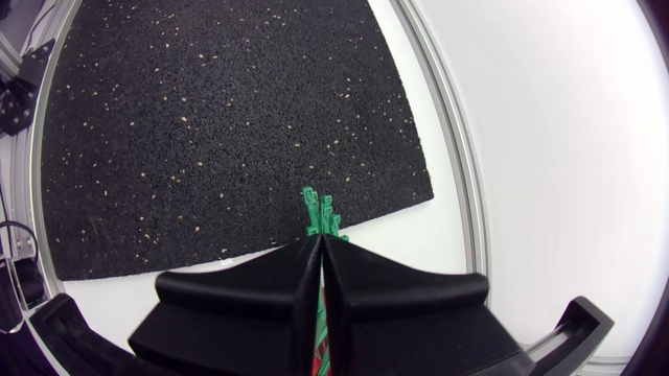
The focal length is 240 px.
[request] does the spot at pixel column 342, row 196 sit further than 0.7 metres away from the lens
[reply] No.
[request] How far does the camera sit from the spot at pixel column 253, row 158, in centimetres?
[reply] Approximately 26.2 centimetres.
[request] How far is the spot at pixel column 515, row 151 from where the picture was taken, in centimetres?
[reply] Approximately 30.4 centimetres.
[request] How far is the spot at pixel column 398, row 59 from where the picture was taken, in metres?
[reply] Approximately 0.385 metres.
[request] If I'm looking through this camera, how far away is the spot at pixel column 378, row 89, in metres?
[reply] Approximately 0.340 metres.
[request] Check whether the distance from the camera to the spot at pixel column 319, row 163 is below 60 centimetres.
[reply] Yes.
